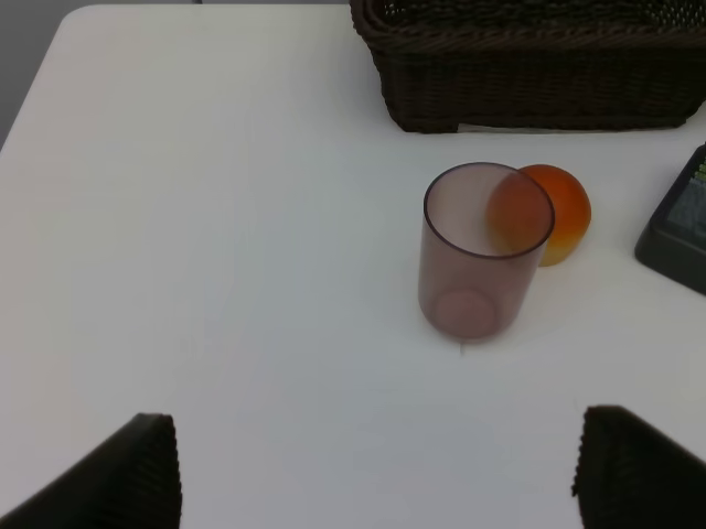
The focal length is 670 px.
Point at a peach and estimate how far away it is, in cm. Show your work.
Location: (569, 209)
Endpoints: (552, 165), (569, 254)
Span in the image = sqrt((569 - 552)^2 + (254 - 165)^2) = 91 px
Actual span ≈ 6.1 cm
Depth = focal length * actual span / span in the image = 670 * 6.1 / 91 = 44.9 cm
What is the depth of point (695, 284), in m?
0.442
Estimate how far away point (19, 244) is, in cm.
47.9
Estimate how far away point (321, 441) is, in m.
0.391
